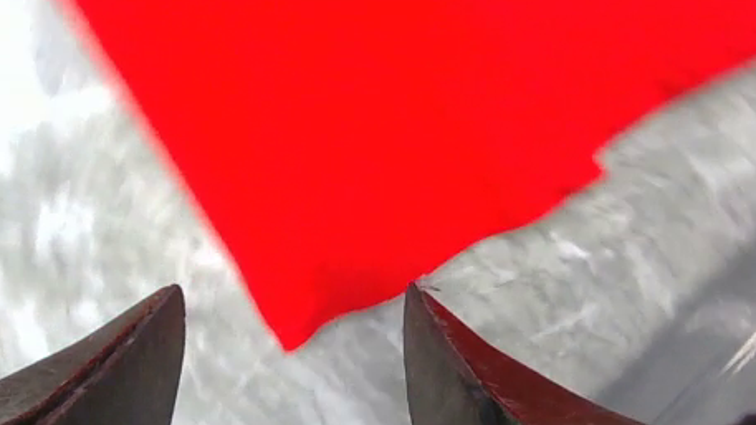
How far left or right should I steer the arm to line up with the red cloth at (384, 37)? -> right by 2.8 cm
Tell me how far into the scene the red cloth sits, measured from the camera. -> 22.2 cm
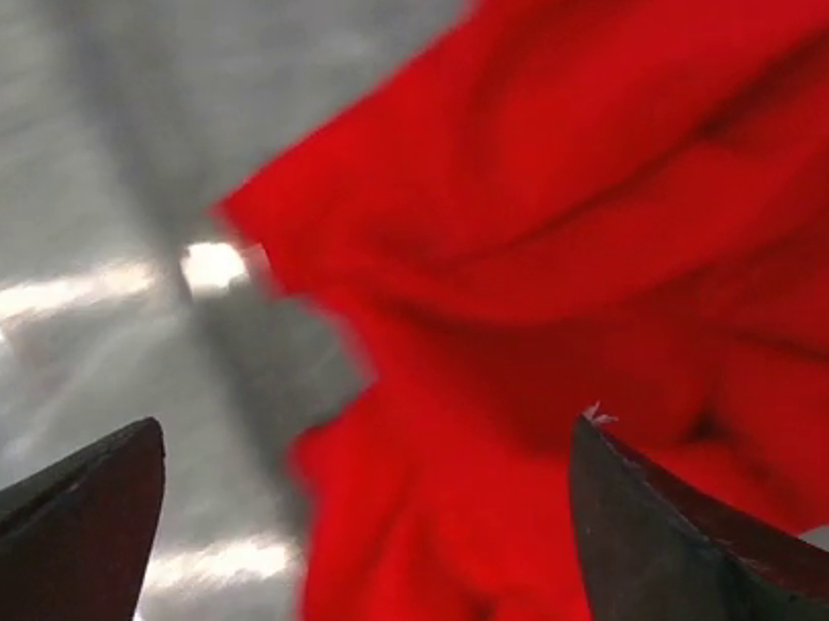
How far left or right should I steer the arm to line up with the red cloth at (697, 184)? -> right by 7.8 cm
Tell me how far into the scene the red cloth sits, measured from the camera. -> 19.0 cm
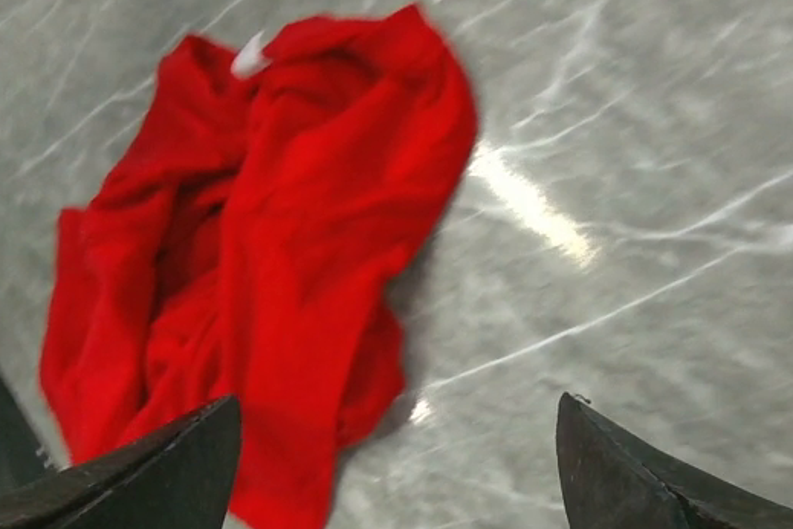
How far left or right should I steer the arm to line up with the red cloth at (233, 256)? -> left by 9.2 cm
Tell me how far into the scene the red cloth sits, measured from the camera. -> 31.3 cm
